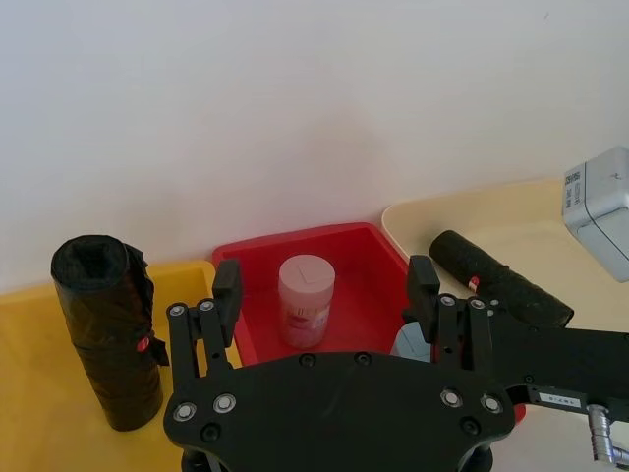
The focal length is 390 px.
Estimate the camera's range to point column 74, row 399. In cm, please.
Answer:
32.4 cm
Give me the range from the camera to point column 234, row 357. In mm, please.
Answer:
295 mm
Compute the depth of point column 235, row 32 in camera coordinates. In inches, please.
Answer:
11.3 in
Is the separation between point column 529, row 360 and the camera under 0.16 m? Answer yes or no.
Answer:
no
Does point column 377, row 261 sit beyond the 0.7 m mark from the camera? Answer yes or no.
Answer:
no
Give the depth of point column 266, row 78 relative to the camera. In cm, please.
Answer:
31.7 cm
